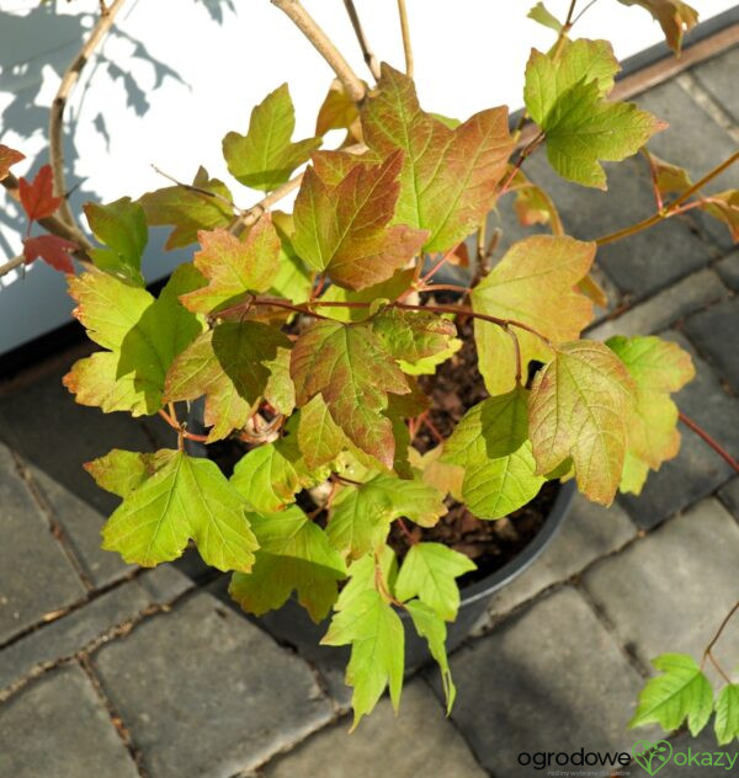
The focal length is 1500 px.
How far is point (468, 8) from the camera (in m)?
1.035
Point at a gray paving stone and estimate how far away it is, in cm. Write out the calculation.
Position in the image: (543, 686)
Opposite edges: (457, 723), (622, 654)
Apparent size = √((622 − 457)² + (723 − 654)²) = 179 px
Actual size ≈ 11.9 cm
Depth = focal length × actual size ÷ apparent size = 1500 × 11.9 ÷ 179 = 99.7 cm
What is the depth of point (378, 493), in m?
0.745
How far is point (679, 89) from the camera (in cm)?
122.0
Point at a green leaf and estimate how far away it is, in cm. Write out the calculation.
Position in the image: (437, 160)
Opposite edges: (383, 64), (479, 222)
Apparent size = √((479 − 383)² + (222 − 64)²) = 185 px
Actual size ≈ 8.1 cm
Depth = focal length × actual size ÷ apparent size = 1500 × 8.1 ÷ 185 = 65.7 cm
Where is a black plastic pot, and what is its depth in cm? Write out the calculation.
Position in the image: (472, 595)
Opposite edges: (258, 621), (542, 550)
Apparent size = √((542 − 258)² + (621 − 550)²) = 293 px
Actual size ≈ 17.9 cm
Depth = focal length × actual size ÷ apparent size = 1500 × 17.9 ÷ 293 = 91.6 cm
